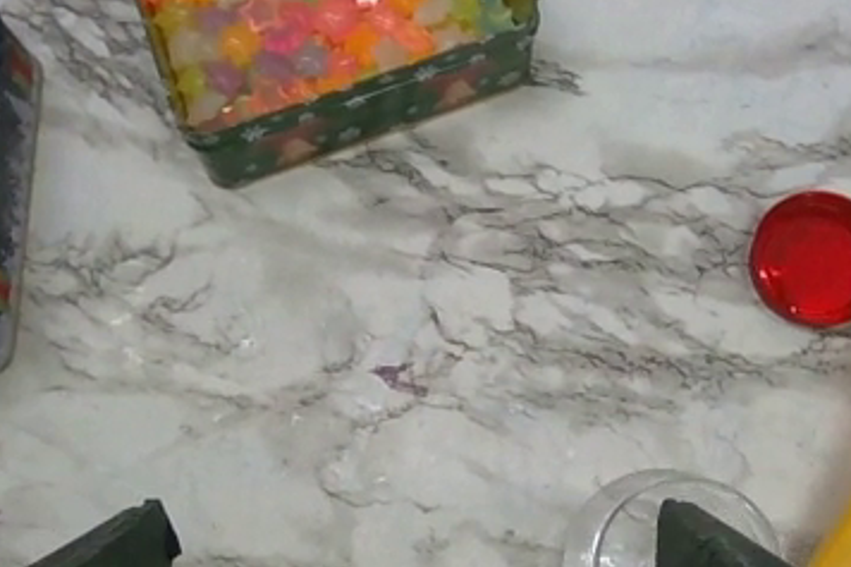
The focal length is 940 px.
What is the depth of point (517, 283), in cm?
44.7
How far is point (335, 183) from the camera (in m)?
0.459
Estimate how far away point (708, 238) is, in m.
0.449
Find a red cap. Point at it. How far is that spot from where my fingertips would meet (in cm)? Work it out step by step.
Where the fingertips would meet: at (408, 529), depth: about 14.9 cm
Red cap: at (823, 257), depth: about 44.1 cm
Ahead = object depth - fingertip depth = 44.1 - 14.9 = 29.2 cm
Right of the fingertips: about 18.5 cm
Down from the fingertips: about -9.0 cm
Distance = sqrt(ahead^2 + right^2 + down^2) = sqrt(29.2^2 + 18.5^2 + (-9.0)^2) = 35.7 cm
